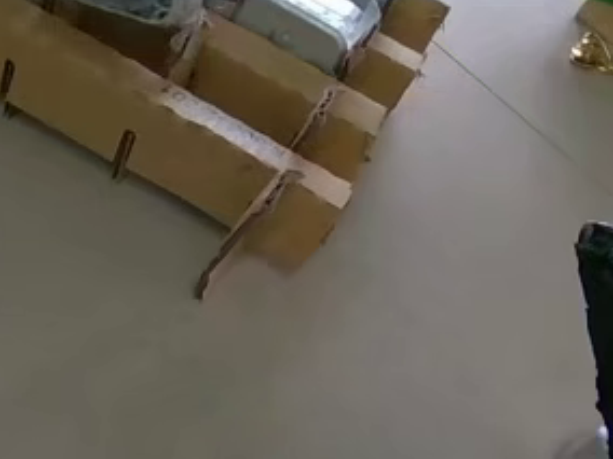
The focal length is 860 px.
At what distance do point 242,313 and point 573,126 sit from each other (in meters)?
0.213

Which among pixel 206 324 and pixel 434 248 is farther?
pixel 434 248

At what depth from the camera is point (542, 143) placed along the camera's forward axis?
38.7 cm

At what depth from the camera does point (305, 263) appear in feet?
0.936

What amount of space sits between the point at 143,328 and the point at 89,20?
104 millimetres

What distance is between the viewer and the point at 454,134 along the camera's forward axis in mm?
367

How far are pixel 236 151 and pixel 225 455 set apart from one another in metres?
0.091

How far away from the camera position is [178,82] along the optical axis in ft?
0.920

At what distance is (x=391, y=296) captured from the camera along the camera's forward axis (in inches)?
11.41

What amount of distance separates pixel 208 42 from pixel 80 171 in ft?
0.205

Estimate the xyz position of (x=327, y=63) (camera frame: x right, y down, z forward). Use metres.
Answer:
(0.007, -0.059, 0.303)

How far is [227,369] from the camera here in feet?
0.811

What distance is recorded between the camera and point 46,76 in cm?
26.8

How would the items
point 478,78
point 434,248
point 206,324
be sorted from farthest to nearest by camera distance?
point 478,78 > point 434,248 > point 206,324

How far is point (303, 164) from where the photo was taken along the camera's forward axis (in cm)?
26.9

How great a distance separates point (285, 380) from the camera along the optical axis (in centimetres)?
25.2

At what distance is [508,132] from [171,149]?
6.79 inches

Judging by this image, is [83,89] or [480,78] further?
[480,78]

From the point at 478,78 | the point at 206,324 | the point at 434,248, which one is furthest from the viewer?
the point at 478,78

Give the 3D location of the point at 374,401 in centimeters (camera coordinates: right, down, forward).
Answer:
(1.9, 5.1, 26.0)

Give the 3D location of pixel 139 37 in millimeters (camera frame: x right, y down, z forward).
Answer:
(-55, -63, 272)

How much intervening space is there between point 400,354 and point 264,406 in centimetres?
5.3
